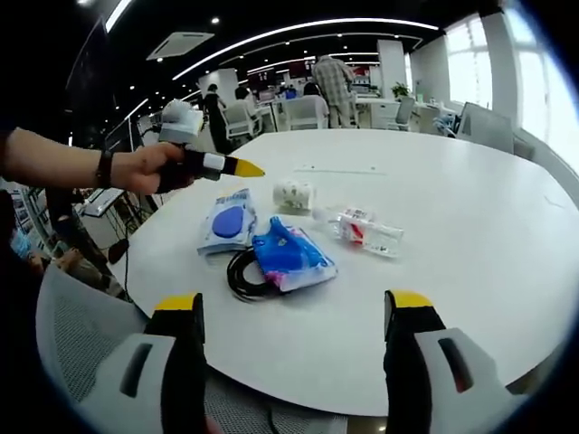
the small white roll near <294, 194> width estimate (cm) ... 5.7
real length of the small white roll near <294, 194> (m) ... 0.090
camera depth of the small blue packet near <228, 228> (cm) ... 39.6
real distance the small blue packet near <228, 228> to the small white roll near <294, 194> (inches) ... 6.2
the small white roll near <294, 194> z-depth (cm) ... 40.3
